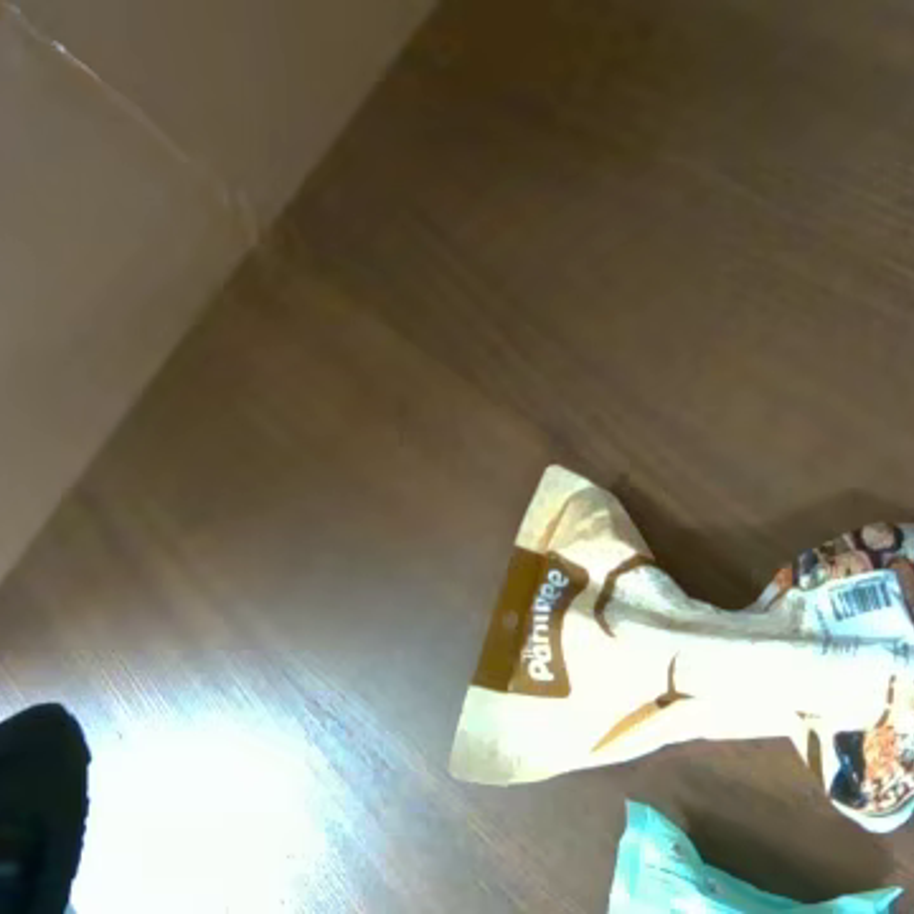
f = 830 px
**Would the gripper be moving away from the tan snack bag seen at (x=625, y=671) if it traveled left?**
Yes.

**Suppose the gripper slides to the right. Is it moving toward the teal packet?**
Yes.

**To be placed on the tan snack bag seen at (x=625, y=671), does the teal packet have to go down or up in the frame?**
Up.

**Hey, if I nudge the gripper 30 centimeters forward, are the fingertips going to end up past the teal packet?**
Yes.

